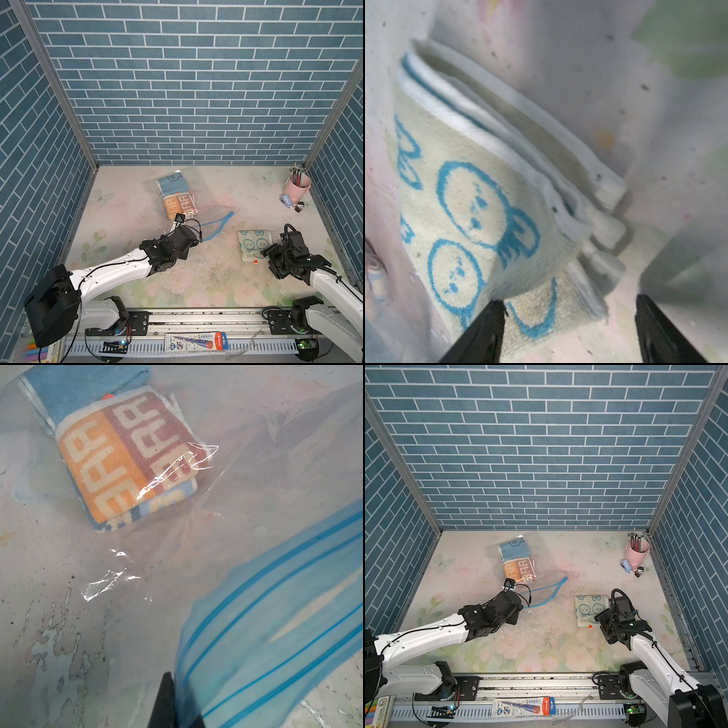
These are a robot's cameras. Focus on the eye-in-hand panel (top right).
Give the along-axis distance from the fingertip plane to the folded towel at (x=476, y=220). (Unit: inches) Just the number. 1.0
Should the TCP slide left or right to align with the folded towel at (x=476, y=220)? left
